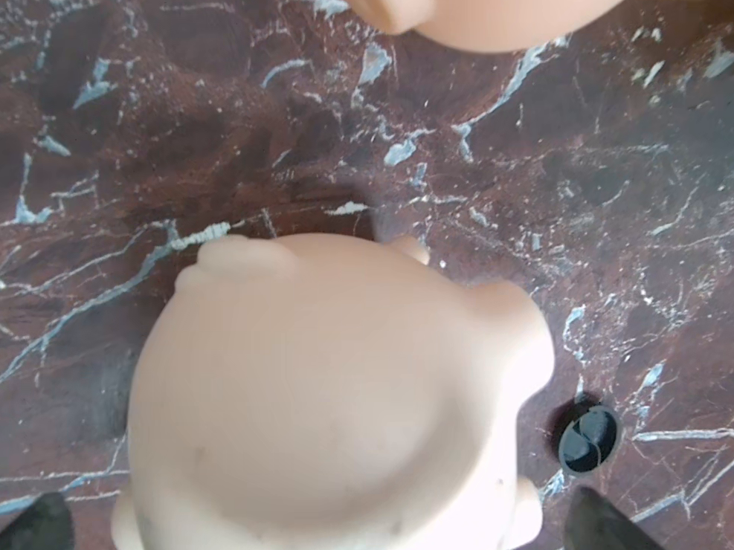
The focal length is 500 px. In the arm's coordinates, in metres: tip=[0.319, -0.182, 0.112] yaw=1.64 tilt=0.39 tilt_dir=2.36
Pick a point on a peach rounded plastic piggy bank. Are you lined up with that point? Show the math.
Peach rounded plastic piggy bank: pixel (326, 510)
Going straight down, the gripper lands at: (316, 511)
Offset right in the picture ~ 0.001 m
Offset up in the picture ~ 0.003 m
Picture right, in the arm's axes = (cos(yaw), sin(yaw)) = (cos(1.64), sin(1.64)) = (-0.069, 0.998)
Picture up, in the arm's axes = (-sin(yaw), cos(yaw)) = (-0.998, -0.069)
Move = offset right * picture right + offset up * picture up = 0.001 * (-0.069, 0.998) + 0.003 * (-0.998, -0.069) = (-0.003, 0.001) m
New position = tip + move = (0.319, -0.182) + (-0.003, 0.001) = (0.316, -0.181) m
Length of the move = sqrt((-0.003)**2 + 0.001**2) = 0.003 m
Lined up (within 0.02 m)? 0.003 < 0.02, so yes
